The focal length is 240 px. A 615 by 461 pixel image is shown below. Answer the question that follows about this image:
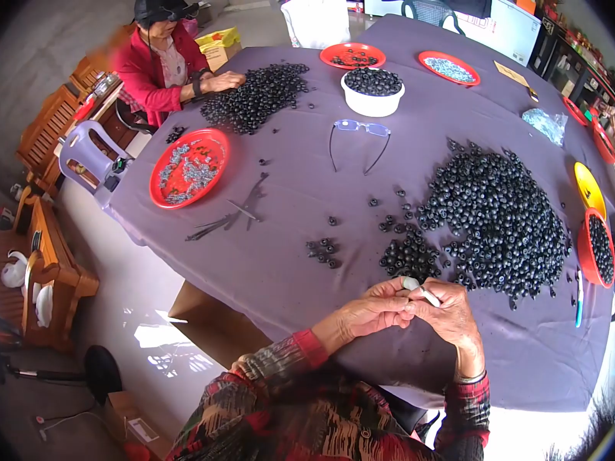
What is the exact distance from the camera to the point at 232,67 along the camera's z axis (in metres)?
0.753

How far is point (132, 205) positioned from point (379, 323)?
74.7cm

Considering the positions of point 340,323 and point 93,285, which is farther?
point 93,285

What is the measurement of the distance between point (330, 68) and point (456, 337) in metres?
0.820

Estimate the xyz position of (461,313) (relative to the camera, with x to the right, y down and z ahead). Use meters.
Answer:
(0.204, 0.108, 0.250)

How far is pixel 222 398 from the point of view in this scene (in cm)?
24.9

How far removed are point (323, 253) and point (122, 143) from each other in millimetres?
1988

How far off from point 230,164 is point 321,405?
0.545m

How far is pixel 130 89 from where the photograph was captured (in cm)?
55.4

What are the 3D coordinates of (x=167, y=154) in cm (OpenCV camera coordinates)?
(-41.4, -22.9, 59.1)

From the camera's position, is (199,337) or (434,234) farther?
(199,337)

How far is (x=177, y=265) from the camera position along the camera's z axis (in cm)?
48.2

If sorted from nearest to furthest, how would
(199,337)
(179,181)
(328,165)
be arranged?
(328,165), (179,181), (199,337)

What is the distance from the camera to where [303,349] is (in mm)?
341

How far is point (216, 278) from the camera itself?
0.451 metres

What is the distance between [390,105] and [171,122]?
0.722 m

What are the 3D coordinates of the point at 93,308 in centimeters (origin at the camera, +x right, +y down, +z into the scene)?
(-140.6, 50.7, 101.3)

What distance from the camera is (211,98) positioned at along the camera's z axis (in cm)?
69.9

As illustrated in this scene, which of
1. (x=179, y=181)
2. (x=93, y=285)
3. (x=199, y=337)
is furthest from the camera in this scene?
(x=93, y=285)

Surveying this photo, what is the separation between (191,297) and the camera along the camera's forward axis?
2.269 feet

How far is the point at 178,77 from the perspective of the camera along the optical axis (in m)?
0.722

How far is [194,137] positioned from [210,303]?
1.822ft

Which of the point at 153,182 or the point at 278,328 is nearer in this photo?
the point at 278,328
